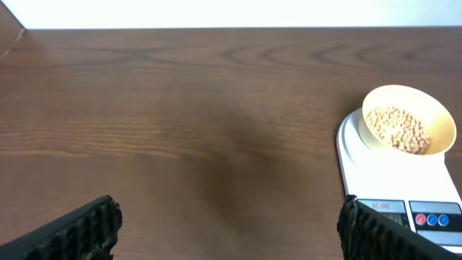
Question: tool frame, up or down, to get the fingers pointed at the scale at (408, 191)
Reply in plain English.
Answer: For pointing at the scale at (408, 191), the required vertical shift in the gripper's own frame is down.

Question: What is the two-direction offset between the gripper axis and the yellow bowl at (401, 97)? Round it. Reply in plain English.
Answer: The in-plane displacement from the gripper axis to the yellow bowl at (401, 97) amounts to 0.26 metres to the right and 0.04 metres down.

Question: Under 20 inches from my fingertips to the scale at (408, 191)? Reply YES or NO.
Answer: YES

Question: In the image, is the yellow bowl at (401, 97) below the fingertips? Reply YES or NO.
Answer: NO.

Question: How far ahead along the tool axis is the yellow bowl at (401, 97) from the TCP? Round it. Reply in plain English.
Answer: The approach-axis offset between the TCP and the yellow bowl at (401, 97) is 0.27 metres.

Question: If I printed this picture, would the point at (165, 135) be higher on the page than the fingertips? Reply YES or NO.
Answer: YES.

